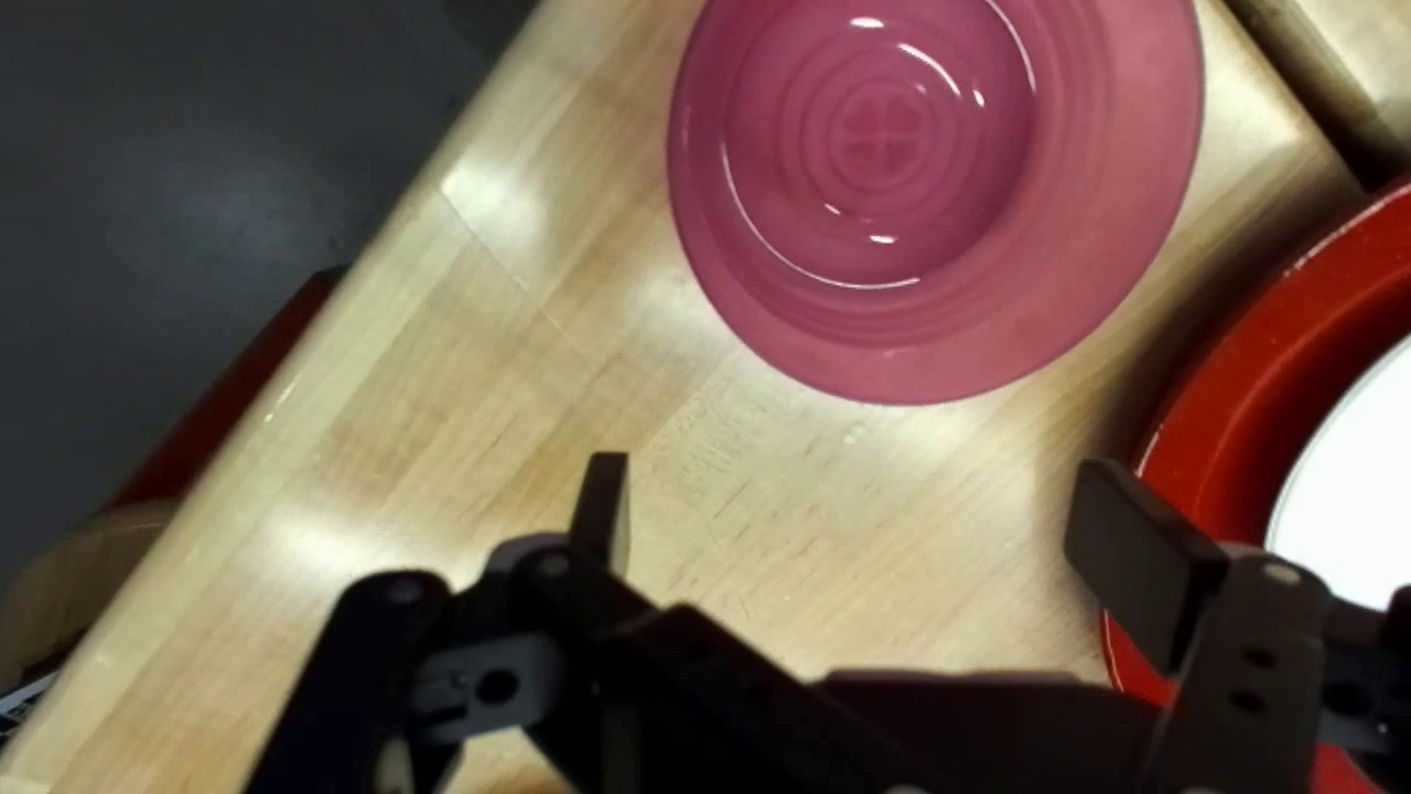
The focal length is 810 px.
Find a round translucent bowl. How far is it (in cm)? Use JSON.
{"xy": [919, 178], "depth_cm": 22.3}
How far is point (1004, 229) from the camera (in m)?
0.227
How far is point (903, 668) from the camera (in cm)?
29.6
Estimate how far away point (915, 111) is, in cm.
21.6
